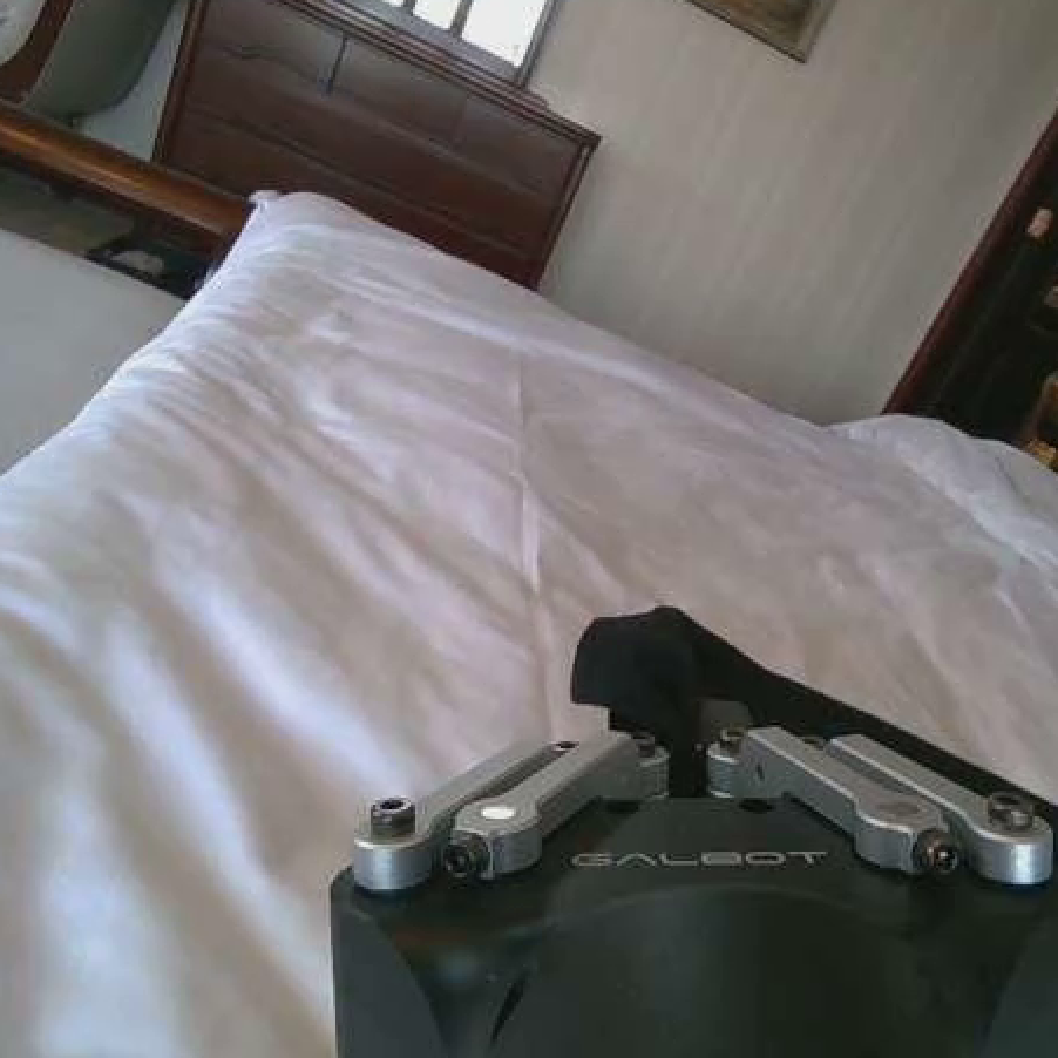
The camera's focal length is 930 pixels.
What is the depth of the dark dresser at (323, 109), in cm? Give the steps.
True span ≈ 113.4 cm
Edge pixels: (179, 55), (572, 202)
Span in the image = √((572 - 179)² + (202 - 55)²) = 420 px
Distance from the camera = focal length · true span / span in the image = 930 · 113.4 / 420 = 251.1 cm
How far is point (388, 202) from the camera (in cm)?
271.6
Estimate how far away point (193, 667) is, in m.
0.404
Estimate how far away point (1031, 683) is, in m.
0.819
